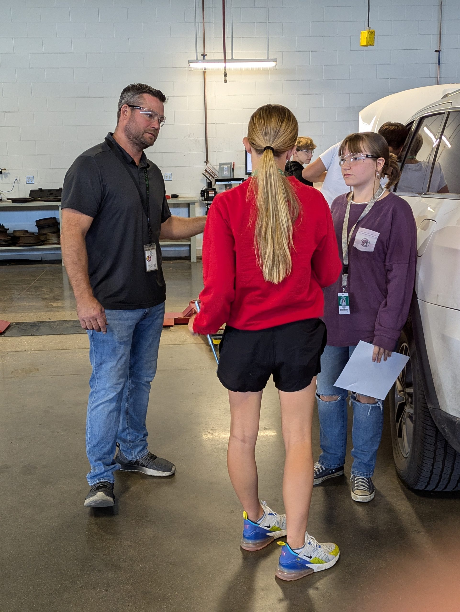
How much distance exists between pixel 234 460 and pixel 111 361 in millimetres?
787

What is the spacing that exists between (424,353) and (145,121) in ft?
5.03

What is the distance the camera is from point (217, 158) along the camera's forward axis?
32.4 feet

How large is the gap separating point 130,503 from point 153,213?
1.34m

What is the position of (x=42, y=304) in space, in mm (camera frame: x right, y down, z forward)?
(-2191, -18, 6730)

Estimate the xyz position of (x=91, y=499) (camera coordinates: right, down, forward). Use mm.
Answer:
(-610, 851, 2533)

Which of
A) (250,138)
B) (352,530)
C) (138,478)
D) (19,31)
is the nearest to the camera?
(250,138)

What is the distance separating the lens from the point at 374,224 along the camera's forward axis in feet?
7.80

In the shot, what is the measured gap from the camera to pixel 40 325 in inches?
227

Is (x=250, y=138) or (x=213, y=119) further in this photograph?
(x=213, y=119)

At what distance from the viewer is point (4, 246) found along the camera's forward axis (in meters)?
9.28

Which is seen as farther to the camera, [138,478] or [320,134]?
[320,134]

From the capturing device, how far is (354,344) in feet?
8.18

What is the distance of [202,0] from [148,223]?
7.96 meters

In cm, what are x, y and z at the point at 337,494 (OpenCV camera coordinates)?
(49, 86, 263)

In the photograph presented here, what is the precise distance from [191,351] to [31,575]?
9.48 ft

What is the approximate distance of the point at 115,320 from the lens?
255cm

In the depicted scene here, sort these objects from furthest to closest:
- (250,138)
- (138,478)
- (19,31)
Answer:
(19,31) → (138,478) → (250,138)

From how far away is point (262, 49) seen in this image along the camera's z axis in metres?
9.50

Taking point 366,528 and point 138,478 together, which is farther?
point 138,478

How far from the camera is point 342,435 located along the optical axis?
8.85 ft

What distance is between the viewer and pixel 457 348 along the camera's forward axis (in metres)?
1.96

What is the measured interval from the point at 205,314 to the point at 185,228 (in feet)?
3.79
